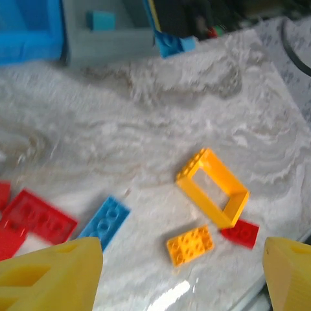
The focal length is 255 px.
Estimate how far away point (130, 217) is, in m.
0.312
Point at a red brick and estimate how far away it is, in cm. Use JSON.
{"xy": [240, 232], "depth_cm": 36.2}
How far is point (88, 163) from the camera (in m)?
0.309
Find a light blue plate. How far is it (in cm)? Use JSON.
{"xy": [105, 222], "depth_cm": 27.5}
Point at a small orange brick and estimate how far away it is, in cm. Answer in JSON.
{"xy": [190, 245], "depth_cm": 31.9}
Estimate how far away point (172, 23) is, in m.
0.195
